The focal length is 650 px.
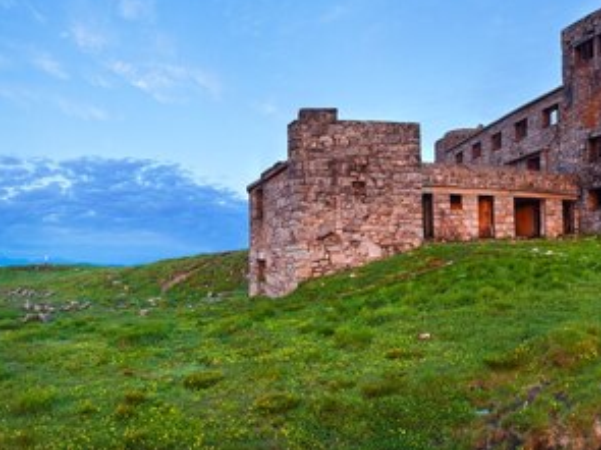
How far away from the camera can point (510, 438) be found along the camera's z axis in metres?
8.52

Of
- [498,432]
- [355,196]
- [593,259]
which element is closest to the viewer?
[498,432]

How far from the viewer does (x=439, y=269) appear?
20.7 meters

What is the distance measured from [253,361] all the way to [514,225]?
20.5 metres

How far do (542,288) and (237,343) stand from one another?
799cm

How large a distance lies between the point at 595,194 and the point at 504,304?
21.2 m

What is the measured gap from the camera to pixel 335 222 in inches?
954

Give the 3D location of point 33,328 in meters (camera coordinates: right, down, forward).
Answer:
(-7.63, 3.05, 21.20)

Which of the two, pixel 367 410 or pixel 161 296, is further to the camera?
pixel 161 296

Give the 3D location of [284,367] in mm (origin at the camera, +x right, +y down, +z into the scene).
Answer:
(-253, 2636, 12364)

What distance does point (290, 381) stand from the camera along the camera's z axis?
1137 cm

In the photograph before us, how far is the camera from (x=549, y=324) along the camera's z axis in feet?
41.9

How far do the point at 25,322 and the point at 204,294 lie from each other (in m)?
11.8

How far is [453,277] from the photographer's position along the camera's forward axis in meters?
19.1

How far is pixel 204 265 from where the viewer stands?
44.9 m

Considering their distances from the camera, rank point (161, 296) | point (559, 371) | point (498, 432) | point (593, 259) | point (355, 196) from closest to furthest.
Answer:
point (498, 432), point (559, 371), point (593, 259), point (355, 196), point (161, 296)

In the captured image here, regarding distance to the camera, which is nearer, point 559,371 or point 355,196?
point 559,371

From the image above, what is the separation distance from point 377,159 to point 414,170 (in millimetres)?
1499

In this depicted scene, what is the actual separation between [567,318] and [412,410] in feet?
17.4

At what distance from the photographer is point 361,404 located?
9868 millimetres

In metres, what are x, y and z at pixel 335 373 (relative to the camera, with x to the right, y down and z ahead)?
(0.64, 2.63, 11.64)

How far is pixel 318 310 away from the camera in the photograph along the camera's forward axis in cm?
1872

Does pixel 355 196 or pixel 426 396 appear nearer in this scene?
pixel 426 396
